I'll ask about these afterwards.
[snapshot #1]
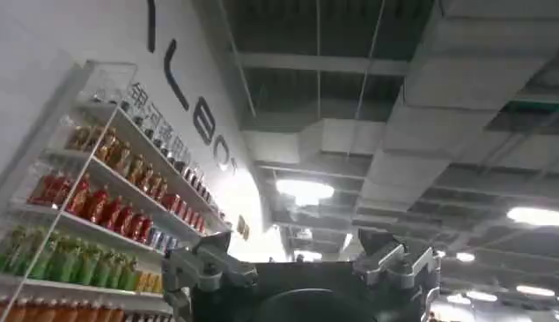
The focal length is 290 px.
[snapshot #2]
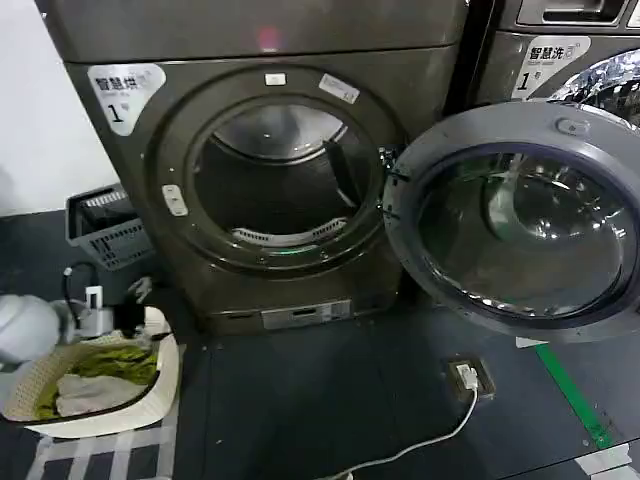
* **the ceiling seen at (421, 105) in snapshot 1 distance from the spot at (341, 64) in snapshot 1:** 3.9 feet.
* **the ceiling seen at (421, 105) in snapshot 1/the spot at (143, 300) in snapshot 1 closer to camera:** The spot at (143, 300) in snapshot 1.
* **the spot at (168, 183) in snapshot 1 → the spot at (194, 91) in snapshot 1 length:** 4.2 feet.
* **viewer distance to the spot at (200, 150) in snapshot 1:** 12.2 feet.
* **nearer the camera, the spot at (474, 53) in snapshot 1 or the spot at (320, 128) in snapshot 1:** The spot at (474, 53) in snapshot 1.
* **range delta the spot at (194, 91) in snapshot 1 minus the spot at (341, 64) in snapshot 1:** -2.2 feet.
